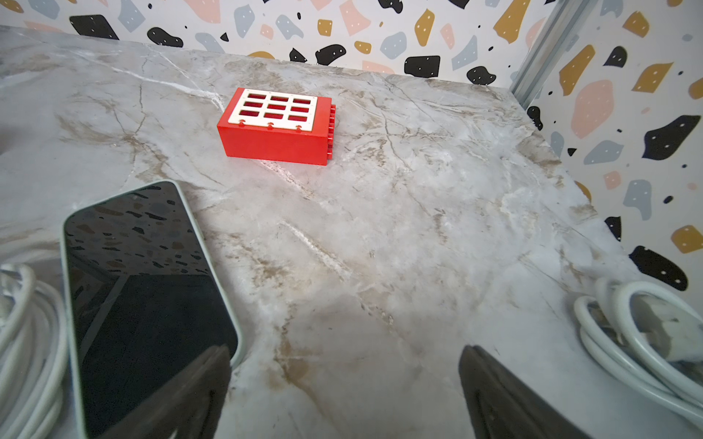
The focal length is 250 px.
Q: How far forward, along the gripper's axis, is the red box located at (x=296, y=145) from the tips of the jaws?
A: Close to 16.8 centimetres.
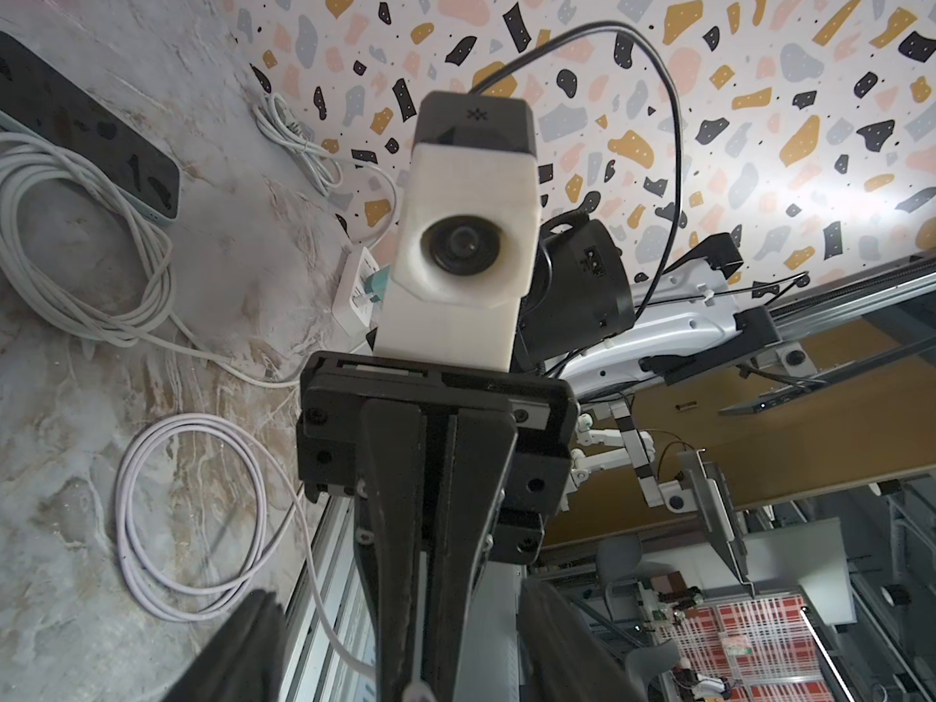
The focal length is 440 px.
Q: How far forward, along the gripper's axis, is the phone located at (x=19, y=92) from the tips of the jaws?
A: Close to 29.4 centimetres.
